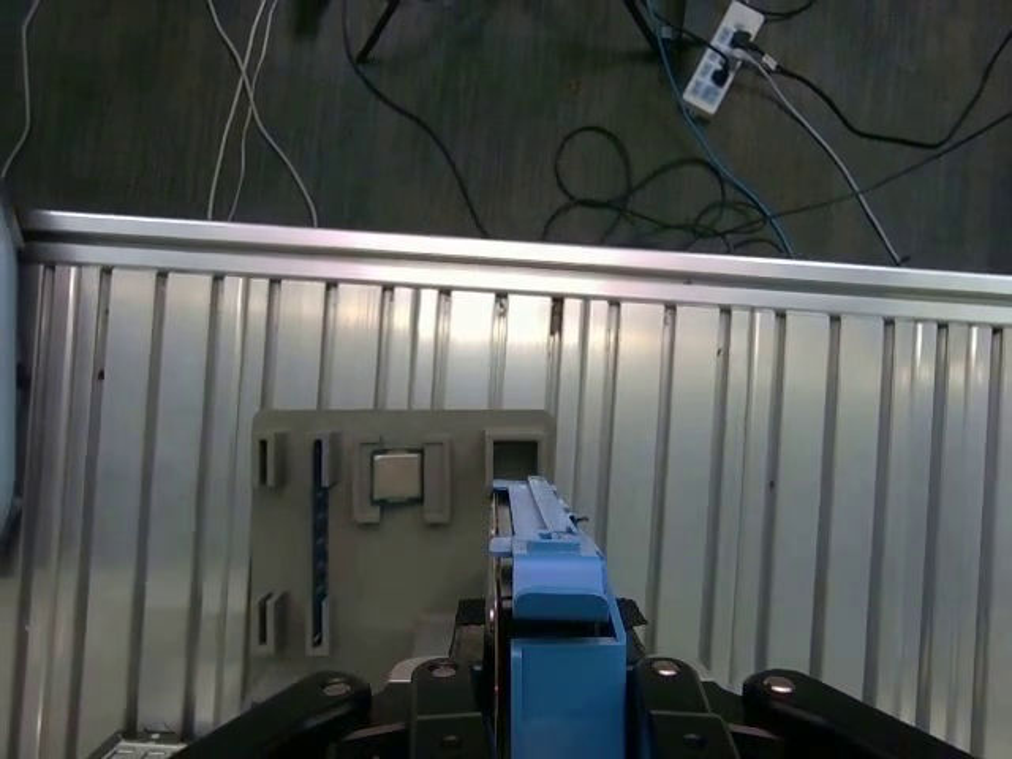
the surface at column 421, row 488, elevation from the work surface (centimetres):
1.6
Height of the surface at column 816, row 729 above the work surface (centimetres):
34.2
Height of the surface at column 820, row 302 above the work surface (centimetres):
0.0
